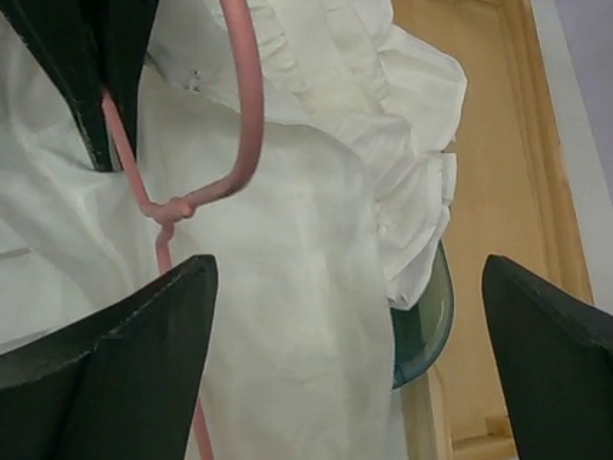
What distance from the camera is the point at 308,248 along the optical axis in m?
0.241

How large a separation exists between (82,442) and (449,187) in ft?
1.336

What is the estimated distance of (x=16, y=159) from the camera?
0.211m

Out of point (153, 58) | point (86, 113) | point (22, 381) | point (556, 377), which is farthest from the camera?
point (153, 58)

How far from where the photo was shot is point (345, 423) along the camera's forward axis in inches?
8.98

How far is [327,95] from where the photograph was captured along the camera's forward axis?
15.94 inches

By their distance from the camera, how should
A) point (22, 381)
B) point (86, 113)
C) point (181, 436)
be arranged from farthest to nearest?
1. point (86, 113)
2. point (181, 436)
3. point (22, 381)

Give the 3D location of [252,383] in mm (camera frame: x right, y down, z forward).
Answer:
(-21, 60, 228)

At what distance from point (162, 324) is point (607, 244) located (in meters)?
0.742

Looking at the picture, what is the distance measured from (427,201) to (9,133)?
0.997 feet

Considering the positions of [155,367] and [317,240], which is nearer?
[155,367]

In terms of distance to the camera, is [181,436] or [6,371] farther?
[181,436]

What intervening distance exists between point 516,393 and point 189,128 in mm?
175

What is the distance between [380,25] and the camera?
0.432m

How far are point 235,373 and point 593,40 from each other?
2.466ft

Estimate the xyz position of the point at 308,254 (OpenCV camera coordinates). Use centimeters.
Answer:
(0.1, 1.0, 24.0)

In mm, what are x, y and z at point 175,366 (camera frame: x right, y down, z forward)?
(-27, 28, 121)

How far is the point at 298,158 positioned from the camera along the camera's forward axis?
9.71 inches

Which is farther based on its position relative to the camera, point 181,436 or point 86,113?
point 86,113

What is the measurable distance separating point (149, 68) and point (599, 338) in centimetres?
19.5

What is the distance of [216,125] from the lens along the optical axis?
0.245 metres

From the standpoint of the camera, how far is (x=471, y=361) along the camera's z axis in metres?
0.587

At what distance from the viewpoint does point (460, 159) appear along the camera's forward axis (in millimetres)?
649
